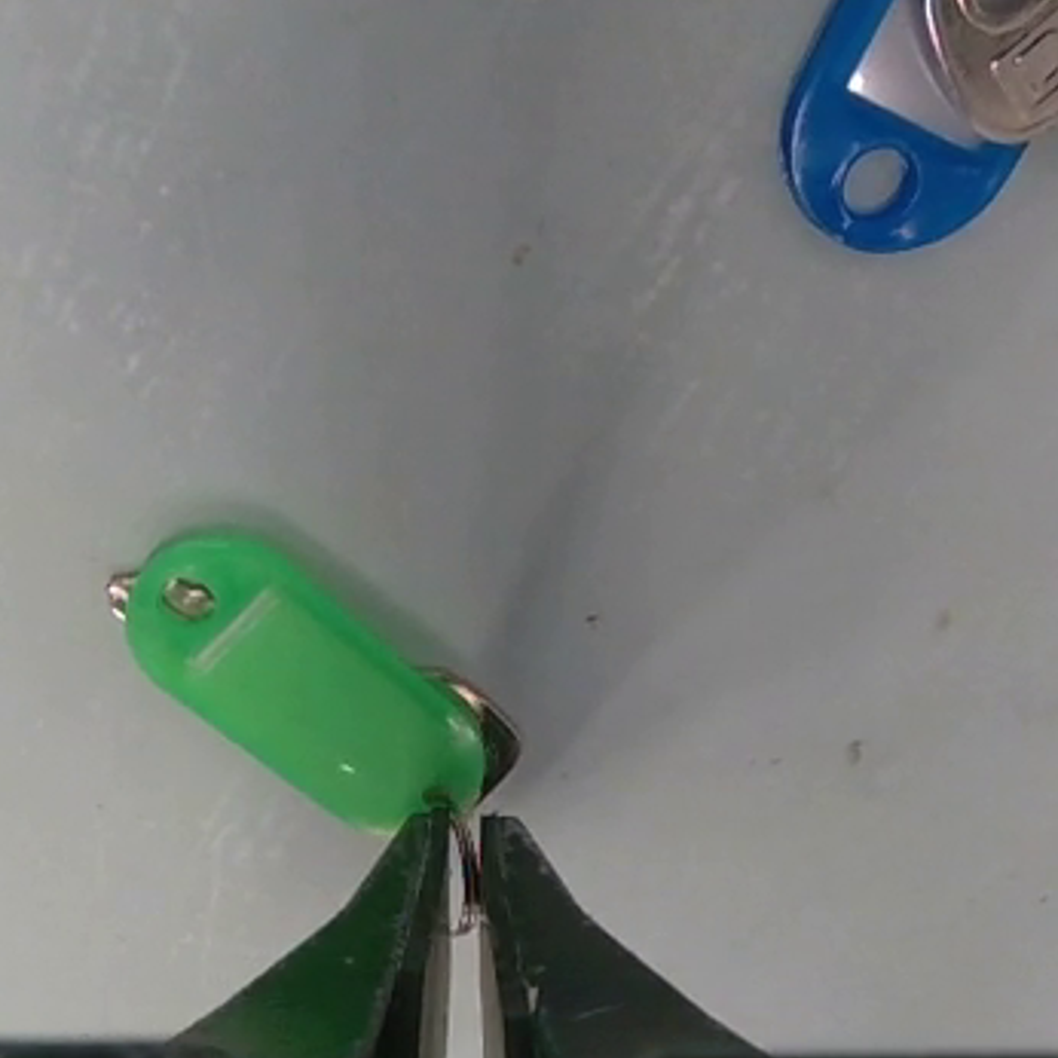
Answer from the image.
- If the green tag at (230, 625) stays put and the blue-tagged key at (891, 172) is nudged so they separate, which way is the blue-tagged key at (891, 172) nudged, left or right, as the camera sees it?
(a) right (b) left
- a
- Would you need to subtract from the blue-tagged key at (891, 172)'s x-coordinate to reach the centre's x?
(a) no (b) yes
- b
